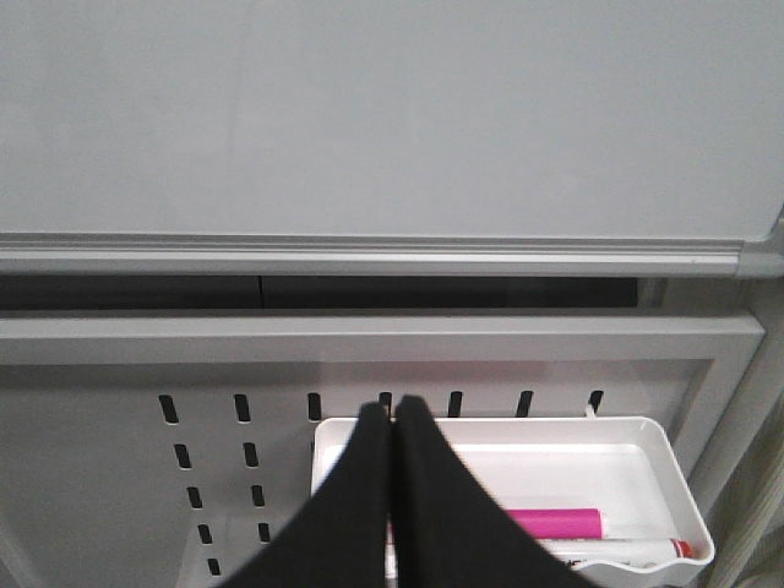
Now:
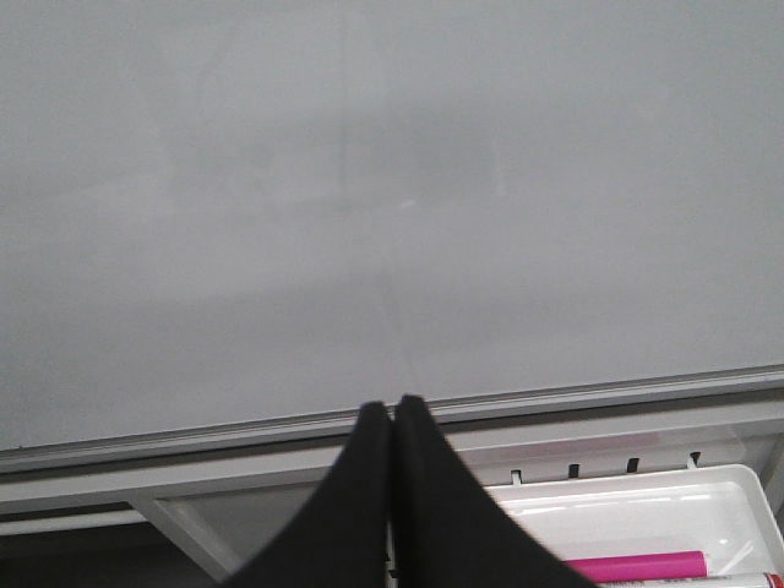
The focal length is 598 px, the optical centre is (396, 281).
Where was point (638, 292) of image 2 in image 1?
[564, 113]
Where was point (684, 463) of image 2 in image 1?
[581, 409]
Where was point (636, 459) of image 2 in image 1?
[529, 393]
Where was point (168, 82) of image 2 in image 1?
out of view
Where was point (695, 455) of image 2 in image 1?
[596, 395]
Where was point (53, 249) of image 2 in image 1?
out of view
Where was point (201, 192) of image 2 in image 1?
out of view
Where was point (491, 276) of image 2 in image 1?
[392, 36]
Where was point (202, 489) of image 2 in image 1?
out of view
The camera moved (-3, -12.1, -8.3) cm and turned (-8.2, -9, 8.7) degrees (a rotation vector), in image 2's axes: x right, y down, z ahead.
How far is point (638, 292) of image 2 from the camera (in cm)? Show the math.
In image 1: (564, 113)
Lens distortion: small
Corrected for the turn = (564, 113) rotated by (8.2, 9, -8.7) degrees = (646, -31)
Shift in y = -31 − 292 = -323 px
Pixels from centre = -31 − 281 = -312 px
Depth = (focal length × move down − pixels from centre × move ahead) ÷ shift = (598 × (-12.1) − (-312) × (-8.3)) ÷ (-323) = (-7235.8 − 2589.6) ÷ (-323) = -9825.4 ÷ (-323) = 30.4 cm
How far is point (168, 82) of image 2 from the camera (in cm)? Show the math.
In image 1: out of view, so can't triangulate
Depth by eye ≈ 21.9 cm
